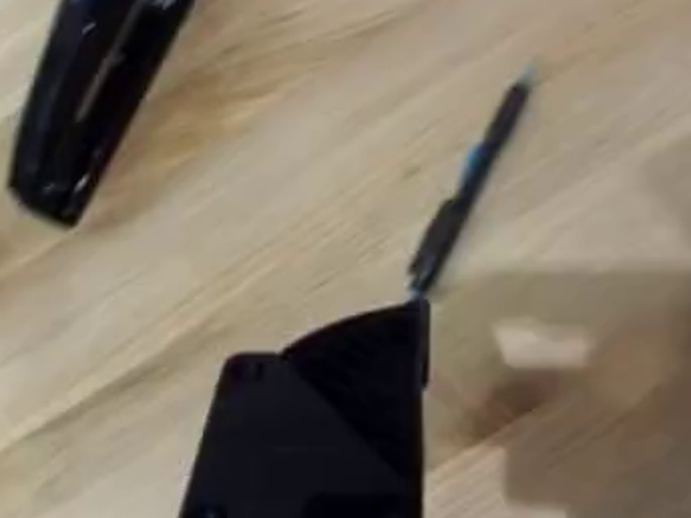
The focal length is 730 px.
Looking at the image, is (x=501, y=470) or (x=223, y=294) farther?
(x=223, y=294)

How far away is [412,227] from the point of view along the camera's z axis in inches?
16.03

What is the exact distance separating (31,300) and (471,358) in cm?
26.9

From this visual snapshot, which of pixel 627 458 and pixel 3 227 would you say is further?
pixel 3 227

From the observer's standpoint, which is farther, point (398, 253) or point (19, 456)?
point (19, 456)

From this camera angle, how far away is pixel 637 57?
38.7 centimetres

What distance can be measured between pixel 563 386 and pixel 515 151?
0.131 m

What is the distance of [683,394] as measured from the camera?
354 mm

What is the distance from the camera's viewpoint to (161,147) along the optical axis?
459mm

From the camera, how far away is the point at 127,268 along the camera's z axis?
0.452 metres

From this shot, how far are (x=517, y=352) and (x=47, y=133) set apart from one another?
0.959 feet

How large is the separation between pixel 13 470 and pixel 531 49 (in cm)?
38.8

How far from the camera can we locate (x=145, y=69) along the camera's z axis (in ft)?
1.513

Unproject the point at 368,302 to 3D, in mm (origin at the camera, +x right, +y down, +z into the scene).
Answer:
(13, 24, 408)

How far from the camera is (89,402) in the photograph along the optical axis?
1.463ft

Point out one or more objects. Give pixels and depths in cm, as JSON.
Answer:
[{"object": "black stapler", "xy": [97, 63], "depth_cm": 43.6}]

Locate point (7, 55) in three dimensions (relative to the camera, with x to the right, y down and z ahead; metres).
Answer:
(-0.214, -0.130, 0.500)

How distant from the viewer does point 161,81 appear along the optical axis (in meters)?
0.465
